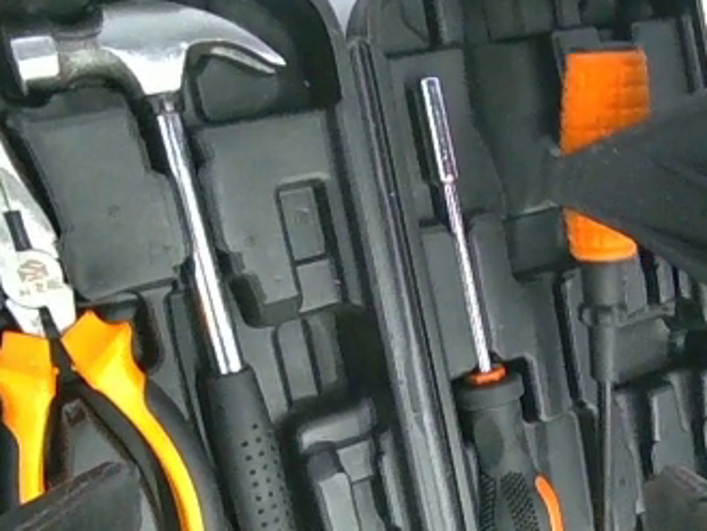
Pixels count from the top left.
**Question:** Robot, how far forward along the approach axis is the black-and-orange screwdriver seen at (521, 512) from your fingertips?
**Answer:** 7.0cm

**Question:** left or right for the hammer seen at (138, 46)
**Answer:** Left

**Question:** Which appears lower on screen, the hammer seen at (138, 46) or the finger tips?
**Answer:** The finger tips

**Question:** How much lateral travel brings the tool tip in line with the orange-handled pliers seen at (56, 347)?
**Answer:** Left 9.2cm

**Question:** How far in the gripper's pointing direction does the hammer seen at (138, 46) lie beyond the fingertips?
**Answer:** 13.2cm

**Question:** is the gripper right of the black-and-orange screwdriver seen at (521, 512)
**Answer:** Nope

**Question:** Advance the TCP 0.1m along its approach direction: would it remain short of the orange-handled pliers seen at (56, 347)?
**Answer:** Nope

